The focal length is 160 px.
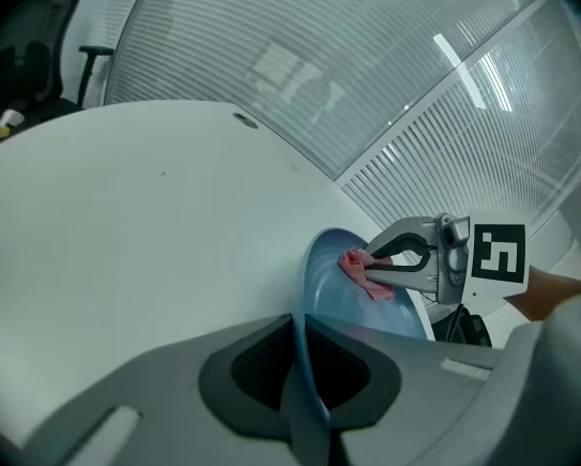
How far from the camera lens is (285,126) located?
1.445 ft

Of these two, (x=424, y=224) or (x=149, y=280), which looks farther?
(x=424, y=224)

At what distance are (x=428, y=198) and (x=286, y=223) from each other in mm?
601

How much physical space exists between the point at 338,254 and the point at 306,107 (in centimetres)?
44.4

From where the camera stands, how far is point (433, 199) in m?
0.477

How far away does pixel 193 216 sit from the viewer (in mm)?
118

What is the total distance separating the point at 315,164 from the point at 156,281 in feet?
1.657

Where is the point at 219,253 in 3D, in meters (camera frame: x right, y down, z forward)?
(-0.053, 0.015, 0.115)

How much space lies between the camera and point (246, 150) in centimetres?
24.6

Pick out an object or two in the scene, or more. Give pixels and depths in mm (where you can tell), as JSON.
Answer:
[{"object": "pink cloth", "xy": [355, 262], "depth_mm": 179}, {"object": "ribbed glass wall", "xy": [381, 84]}]

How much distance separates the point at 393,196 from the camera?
0.503 m

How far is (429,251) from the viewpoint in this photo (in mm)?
151

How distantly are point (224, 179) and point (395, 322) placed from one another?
27.9 cm

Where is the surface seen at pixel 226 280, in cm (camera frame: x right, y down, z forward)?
(-4.5, 3.3, 10.6)

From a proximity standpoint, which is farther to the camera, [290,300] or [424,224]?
[424,224]

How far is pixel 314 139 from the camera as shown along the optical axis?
0.452 m

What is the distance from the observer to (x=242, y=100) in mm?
403

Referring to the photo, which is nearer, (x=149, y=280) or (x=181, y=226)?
(x=149, y=280)
